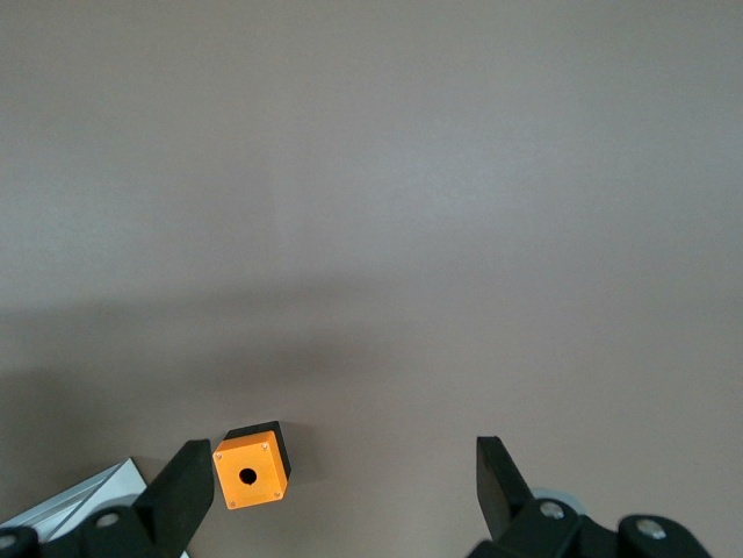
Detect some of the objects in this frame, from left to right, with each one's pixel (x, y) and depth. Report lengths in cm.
white metal object: [121, 484]; 57.1 cm
orange black box: [252, 464]; 55.3 cm

